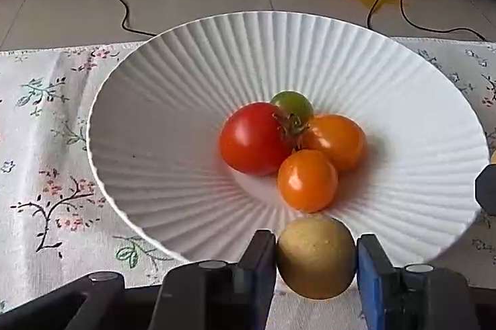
Question: For grasp planning: is the width of the red tomato at (253, 144) more than 5 centimetres? Write 1 for yes and 0 for no.
Answer: 0

Question: For a robot that picked up the red tomato at (253, 144), which way would it carry it to reach the white ribbed plate at (159, 113), left or right in the frame?
Answer: left

Question: Where is the white ribbed plate at (159, 113) relative to the orange tomato at (305, 177) in the image, left or right?
Answer: left

Question: To reach the orange tomato at (305, 177) in this image, which way should the white ribbed plate at (159, 113) go vertically?
Answer: down

